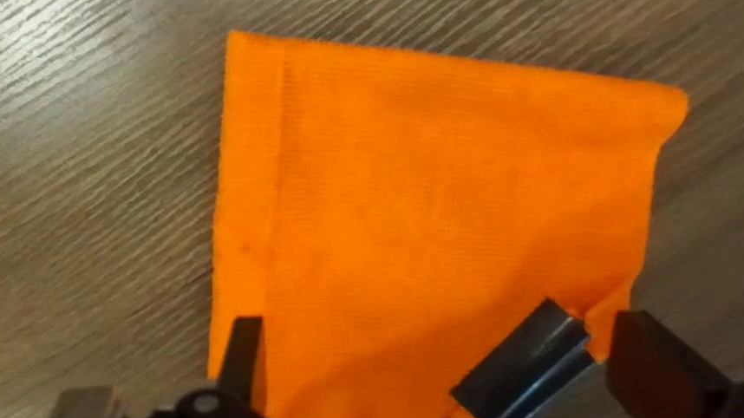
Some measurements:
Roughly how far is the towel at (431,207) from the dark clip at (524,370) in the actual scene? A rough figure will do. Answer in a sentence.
The dark clip at (524,370) lies at a distance from the towel at (431,207) of about 0.07 m.
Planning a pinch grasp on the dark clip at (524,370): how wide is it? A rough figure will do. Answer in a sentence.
The real width of the dark clip at (524,370) is roughly 0.03 m.
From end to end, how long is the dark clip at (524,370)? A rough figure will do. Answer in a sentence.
The overall length of the dark clip at (524,370) works out to 0.05 m.
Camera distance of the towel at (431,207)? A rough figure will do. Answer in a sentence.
As far as I can tell, the towel at (431,207) is 0.23 m from the camera.
